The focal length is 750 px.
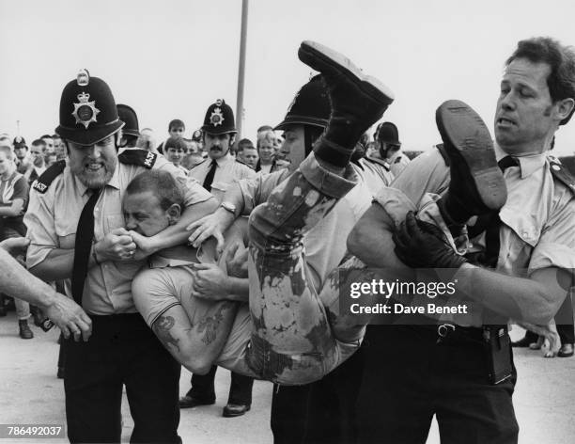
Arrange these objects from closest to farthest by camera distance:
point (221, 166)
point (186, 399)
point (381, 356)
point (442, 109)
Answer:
1. point (442, 109)
2. point (381, 356)
3. point (186, 399)
4. point (221, 166)

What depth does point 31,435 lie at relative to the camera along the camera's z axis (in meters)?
4.41

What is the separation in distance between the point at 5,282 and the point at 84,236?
37cm

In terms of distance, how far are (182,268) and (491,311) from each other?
1.30m

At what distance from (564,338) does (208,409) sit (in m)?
3.52

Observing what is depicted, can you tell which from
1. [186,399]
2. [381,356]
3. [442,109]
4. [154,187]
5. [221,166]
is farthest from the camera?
[221,166]

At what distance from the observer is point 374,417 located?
261 cm

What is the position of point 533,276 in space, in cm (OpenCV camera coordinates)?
(76, 17, 233)

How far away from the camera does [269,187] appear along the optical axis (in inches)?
131

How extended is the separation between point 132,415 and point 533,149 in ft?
6.73

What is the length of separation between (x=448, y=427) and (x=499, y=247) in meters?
0.64

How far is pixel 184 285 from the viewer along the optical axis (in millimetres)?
3053

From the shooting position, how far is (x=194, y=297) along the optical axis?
3.00m

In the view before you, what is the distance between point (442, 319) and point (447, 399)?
0.27 m

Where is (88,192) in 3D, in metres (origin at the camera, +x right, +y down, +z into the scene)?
(-0.87, -0.13, 3.28)

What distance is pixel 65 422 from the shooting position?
4.91 meters

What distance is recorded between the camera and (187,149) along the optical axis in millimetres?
8945

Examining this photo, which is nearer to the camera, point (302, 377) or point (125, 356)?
point (302, 377)

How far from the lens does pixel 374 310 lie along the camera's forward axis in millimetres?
2391

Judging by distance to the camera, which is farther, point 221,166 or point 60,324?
point 221,166

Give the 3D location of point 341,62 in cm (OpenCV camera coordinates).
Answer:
(12, -36, 170)

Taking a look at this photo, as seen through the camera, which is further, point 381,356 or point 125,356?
point 125,356

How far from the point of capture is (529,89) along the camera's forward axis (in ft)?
8.06
